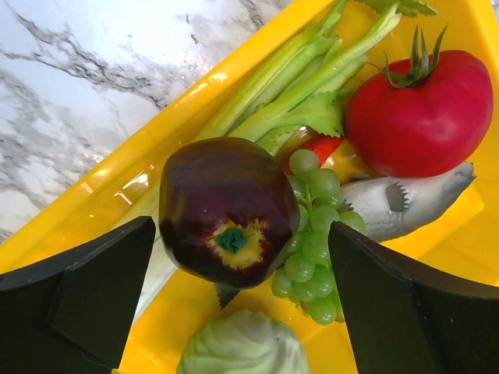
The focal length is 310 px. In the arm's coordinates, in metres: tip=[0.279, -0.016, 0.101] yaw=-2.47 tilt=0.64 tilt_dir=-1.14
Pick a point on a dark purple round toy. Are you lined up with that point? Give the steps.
Dark purple round toy: at (222, 209)
Going straight down, the gripper lands at: (238, 229)
Error right in the picture ≈ -0.009 m
Error up in the picture ≈ 0.019 m
Picture right, in the arm's axes = (cos(yaw), sin(yaw)) = (cos(-2.47), sin(-2.47)) = (-0.783, -0.622)
Picture up, in the arm's axes = (-sin(yaw), cos(yaw)) = (0.622, -0.783)
Move = error right × picture right + error up × picture up = -0.009 × (-0.783, -0.622) + 0.019 × (0.622, -0.783) = (0.019, -0.009) m
New position = tip + move = (0.279, -0.016) + (0.019, -0.009) = (0.298, -0.025) m
Length of the move = √(0.019² + (-0.009)²) = 0.021 m
Lined up (within 0.02 m)? 0.021 ≥ 0.02, so no
